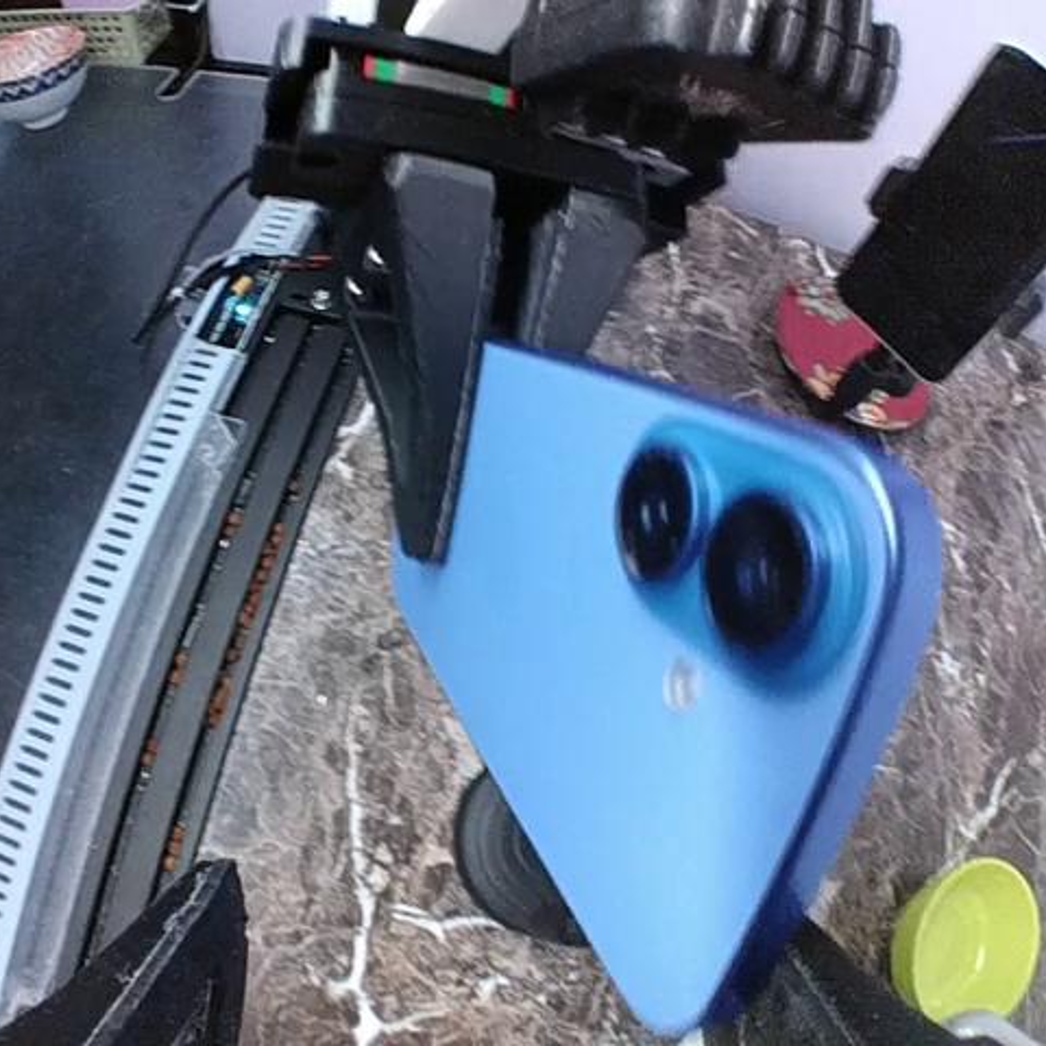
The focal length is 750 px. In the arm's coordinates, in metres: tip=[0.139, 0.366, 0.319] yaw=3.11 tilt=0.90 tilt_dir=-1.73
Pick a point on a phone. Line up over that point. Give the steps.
Phone: pixel (1027, 157)
Where the gripper would land: (386, 867)
Offset right in the image ~ 0.210 m
Offset up in the image ~ 0.216 m
Image right, in the arm's axes = (cos(yaw), sin(yaw)) = (cos(3.11), sin(3.11)) = (-1.000, 0.032)
Image up, in the arm's axes = (-sin(yaw), cos(yaw)) = (-0.032, -1.000)
Move = offset right * image right + offset up * image up = 0.210 * (-1.000, 0.032) + 0.216 * (-0.032, -1.000) = (-0.217, -0.209) m
Target = tip + move = (0.139, 0.366) + (-0.217, -0.209) = (-0.078, 0.157) m
Distance to move = sqrt((-0.217)**2 + (-0.209)**2) = 0.301 m
Already lined up (within 0.02 m)? 0.301 >= 0.02, so no
